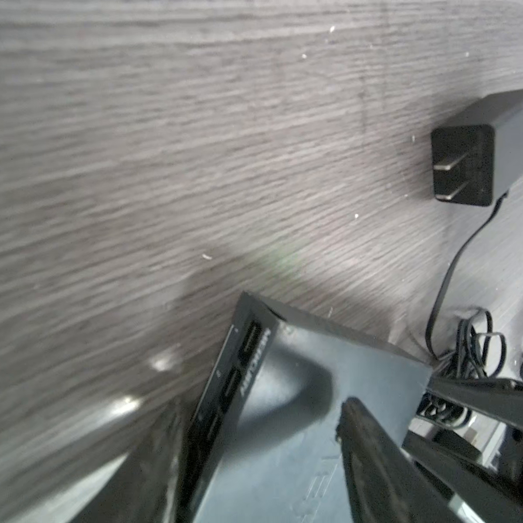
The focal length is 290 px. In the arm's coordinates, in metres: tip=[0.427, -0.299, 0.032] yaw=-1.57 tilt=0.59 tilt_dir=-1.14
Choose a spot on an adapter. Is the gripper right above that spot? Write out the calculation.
Adapter: at (488, 142)
Spot straight below the gripper: (258, 419)
Gap right in the image: about 0.105 m
Gap up in the image: about 0.084 m
Image right, in the arm's axes = (cos(yaw), sin(yaw)) = (cos(-1.57), sin(-1.57)) = (0.001, -1.000)
Image up, in the arm's axes = (-sin(yaw), cos(yaw)) = (1.000, 0.001)
Move = gap right * image right + gap up * image up = 0.105 * (0.001, -1.000) + 0.084 * (1.000, 0.001) = (0.084, -0.105) m
Goal = tip + move = (0.427, -0.299) + (0.084, -0.105) = (0.511, -0.404) m
Distance to move = sqrt(0.084^2 + (-0.105)^2) = 0.134 m
Lined up (within 0.02 m)? 0.134 >= 0.02, so no
